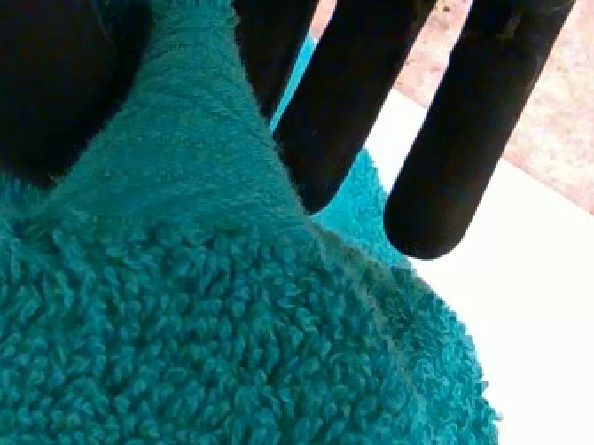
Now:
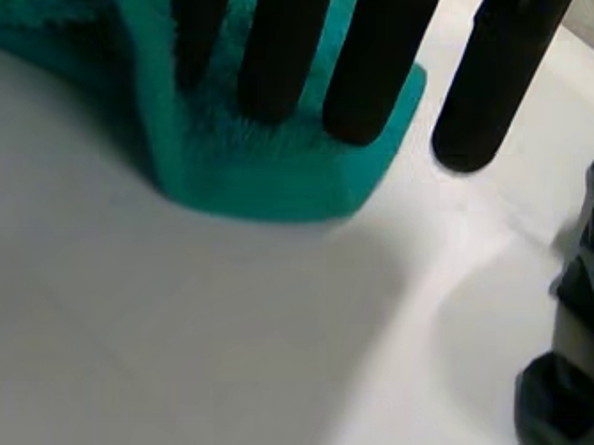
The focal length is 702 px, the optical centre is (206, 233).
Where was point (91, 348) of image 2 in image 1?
out of view
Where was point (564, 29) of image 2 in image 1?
[546, 188]
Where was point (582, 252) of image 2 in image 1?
out of view
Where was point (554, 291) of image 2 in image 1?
out of view
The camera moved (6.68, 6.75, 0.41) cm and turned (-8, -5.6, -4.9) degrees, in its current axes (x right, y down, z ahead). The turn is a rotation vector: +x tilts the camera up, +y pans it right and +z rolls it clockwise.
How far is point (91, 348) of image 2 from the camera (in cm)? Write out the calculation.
Match in image 1: out of view, so can't triangulate
Depth ≈ 11.7 cm
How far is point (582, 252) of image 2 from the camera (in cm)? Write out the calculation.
Match in image 1: out of view, so can't triangulate
Depth ≈ 20.4 cm
